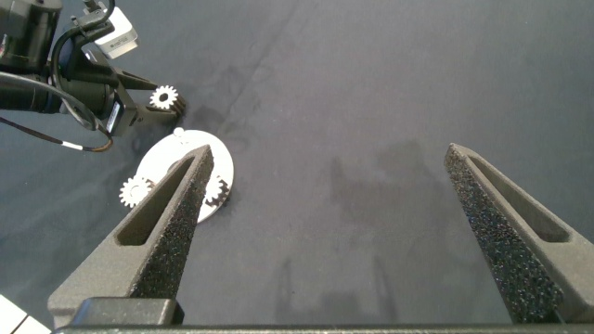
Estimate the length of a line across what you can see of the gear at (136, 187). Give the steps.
True size ≈ 4.3 cm
Endpoints: (122, 201), (146, 179)
Size in the image = √((146 − 122)² + (201 − 179)²) = 33 px
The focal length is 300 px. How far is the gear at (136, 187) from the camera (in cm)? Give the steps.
Distance from the camera = focal length × true size / size in the image = 300 × 4.3 / 33 = 39.1 cm
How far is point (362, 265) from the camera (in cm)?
35.4
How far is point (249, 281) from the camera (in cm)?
36.1
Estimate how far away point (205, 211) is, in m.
0.393
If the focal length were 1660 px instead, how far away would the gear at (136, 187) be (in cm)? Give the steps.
Distance from the camera = focal length × true size / size in the image = 1660 × 4.3 / 33 = 216.3 cm
